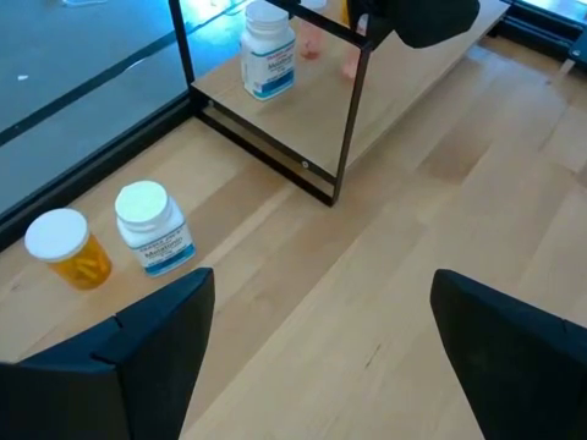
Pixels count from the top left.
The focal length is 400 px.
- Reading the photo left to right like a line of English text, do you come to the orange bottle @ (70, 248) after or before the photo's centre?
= before
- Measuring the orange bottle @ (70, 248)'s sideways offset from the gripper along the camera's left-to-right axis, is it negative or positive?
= negative
